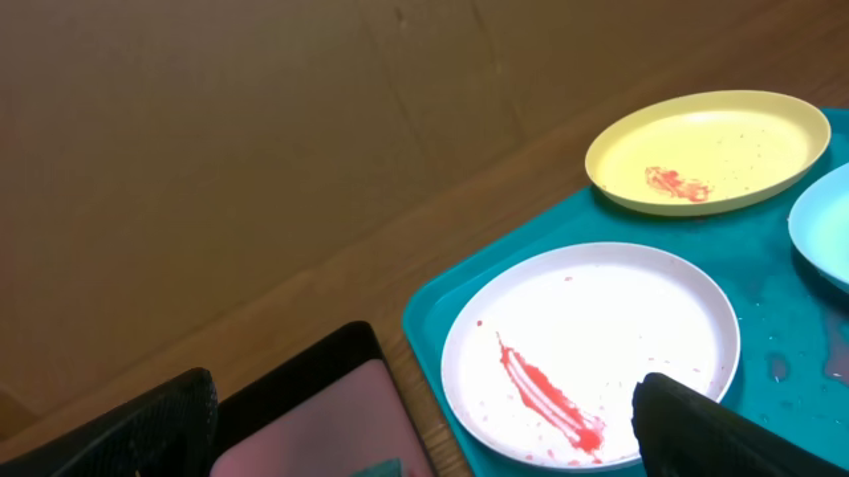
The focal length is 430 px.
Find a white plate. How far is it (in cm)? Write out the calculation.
Pixel: (605, 312)
Edge pixels: (475, 437), (699, 270)
Apparent size = √((699 − 475)² + (437 − 270)²) = 279 px
Physical size ≈ 18.4 cm
Distance from the camera = focal length × physical size / apparent size = 430 × 18.4 / 279 = 28.4 cm
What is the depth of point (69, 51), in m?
0.480
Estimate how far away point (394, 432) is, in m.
0.306
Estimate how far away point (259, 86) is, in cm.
54.0
